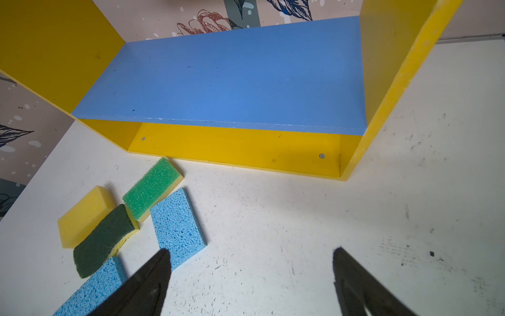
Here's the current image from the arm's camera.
- If y counts upward from the bottom of the image, does max(y of the green sponge located at 158,182, y of the light blue sponge located at 179,237) equal the y of the green sponge located at 158,182?
- Yes
- If x were measured rightward from the left edge, which of the green sponge located at 158,182 and the image centre would have the higher x, the object or the centre?
- The centre
- If the picture were mirrored top-to-bottom, would the light blue sponge located at 179,237 then sit nearer the bottom edge than the green sponge located at 158,182?
- No
